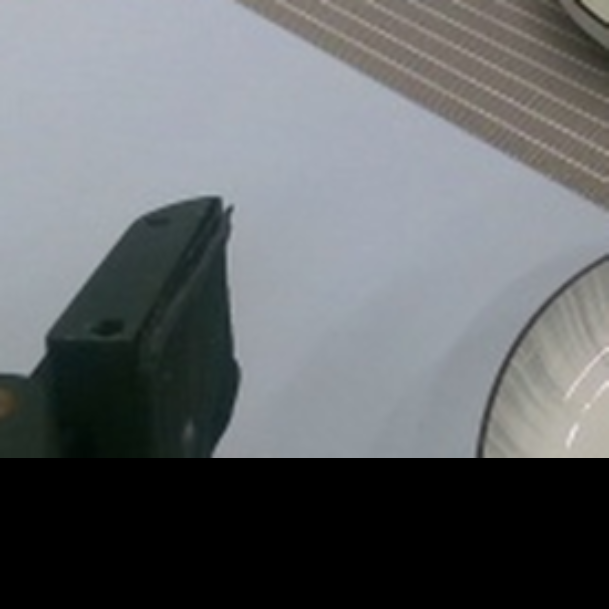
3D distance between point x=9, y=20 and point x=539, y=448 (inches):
12
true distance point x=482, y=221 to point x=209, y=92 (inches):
5
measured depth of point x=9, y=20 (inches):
15
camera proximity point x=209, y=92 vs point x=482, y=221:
point x=482, y=221
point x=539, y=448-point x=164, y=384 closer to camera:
point x=164, y=384
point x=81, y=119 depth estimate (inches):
14
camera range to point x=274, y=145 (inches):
13
